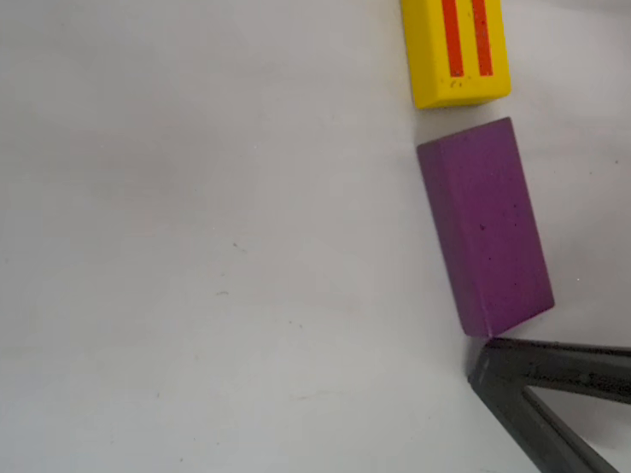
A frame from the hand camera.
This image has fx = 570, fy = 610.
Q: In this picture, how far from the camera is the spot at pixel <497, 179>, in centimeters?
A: 17.5 cm, roughly.
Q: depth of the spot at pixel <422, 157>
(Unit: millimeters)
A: 178 mm.
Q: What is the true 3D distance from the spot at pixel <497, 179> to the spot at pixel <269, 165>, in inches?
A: About 2.7 in, straight-line.
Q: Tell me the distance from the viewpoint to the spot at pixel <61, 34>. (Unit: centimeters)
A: Somewhere near 14.6 cm.
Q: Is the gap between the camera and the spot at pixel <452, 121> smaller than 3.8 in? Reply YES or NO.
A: NO
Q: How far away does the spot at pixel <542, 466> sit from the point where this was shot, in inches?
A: Somewhere near 6.3 in.
